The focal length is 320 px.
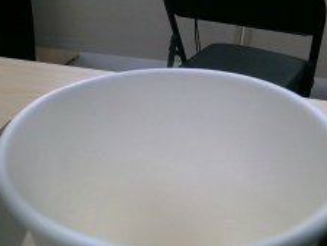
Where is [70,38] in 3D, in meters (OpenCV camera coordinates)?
(-0.505, -0.459, 1.656)

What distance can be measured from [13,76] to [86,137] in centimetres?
42.3

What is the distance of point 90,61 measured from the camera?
1.695 m

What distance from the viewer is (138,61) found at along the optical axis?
161.2 centimetres

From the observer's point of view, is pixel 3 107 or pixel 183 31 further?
pixel 183 31

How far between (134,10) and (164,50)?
237 mm

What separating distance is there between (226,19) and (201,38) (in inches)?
22.63

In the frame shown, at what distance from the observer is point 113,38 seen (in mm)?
1589

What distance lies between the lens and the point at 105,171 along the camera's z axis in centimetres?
9.5

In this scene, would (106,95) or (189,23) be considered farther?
(189,23)

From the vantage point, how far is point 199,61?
1.100 metres

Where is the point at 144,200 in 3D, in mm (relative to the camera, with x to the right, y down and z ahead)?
(-6, 24, 99)

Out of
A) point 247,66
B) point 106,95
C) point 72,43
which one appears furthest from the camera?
point 72,43

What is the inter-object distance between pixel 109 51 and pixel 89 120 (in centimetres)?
161.1

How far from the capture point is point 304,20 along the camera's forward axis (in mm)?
801

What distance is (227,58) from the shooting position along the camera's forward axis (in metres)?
1.116

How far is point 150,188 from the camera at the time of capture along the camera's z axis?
99 millimetres
